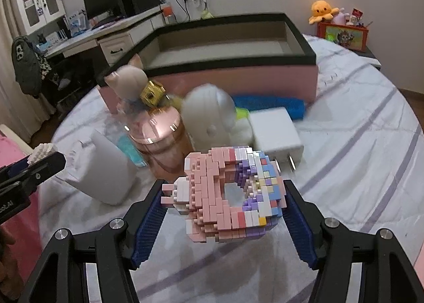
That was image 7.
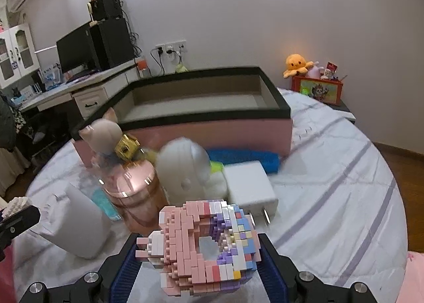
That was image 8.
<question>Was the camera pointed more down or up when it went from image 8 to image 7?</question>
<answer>down</answer>
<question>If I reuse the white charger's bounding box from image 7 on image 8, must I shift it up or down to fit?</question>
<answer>down</answer>
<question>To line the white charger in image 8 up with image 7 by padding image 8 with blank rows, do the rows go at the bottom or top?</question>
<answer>bottom</answer>
